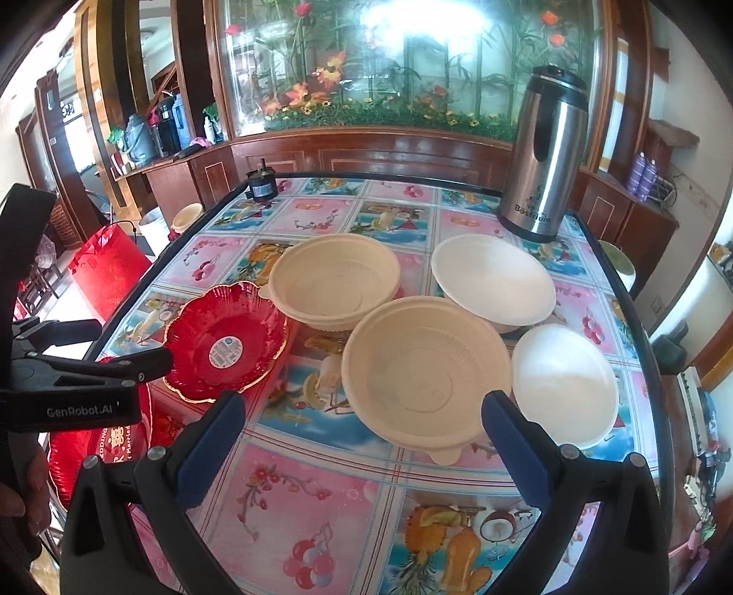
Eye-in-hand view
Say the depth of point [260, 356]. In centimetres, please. 28 cm
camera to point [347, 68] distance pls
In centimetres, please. 86 cm
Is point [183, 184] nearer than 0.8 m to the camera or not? no
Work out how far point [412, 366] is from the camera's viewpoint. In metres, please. 0.27 m
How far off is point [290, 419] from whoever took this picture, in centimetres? 24 cm
